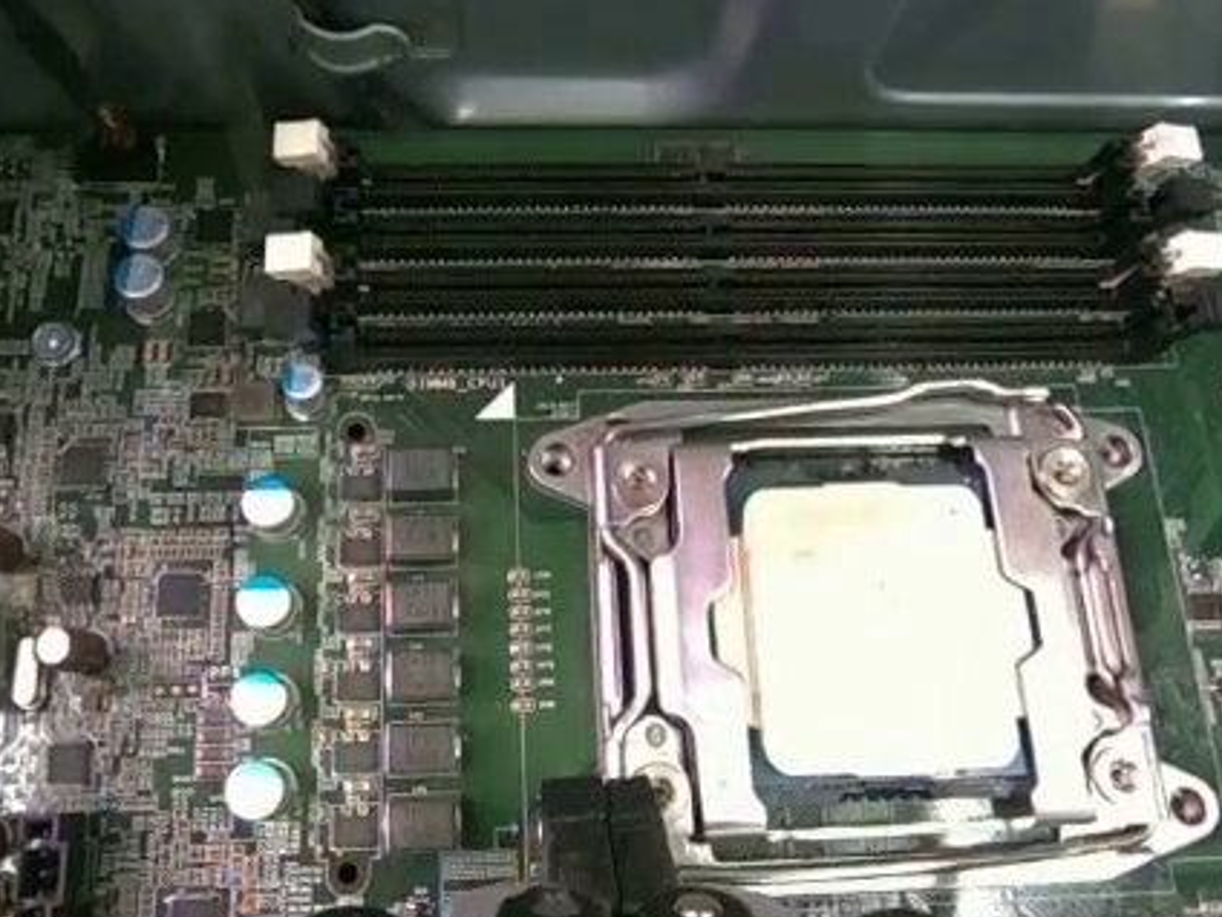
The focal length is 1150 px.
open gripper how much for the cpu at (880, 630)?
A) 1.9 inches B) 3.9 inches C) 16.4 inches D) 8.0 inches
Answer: A)
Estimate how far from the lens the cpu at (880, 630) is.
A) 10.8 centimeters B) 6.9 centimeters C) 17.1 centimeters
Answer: C)
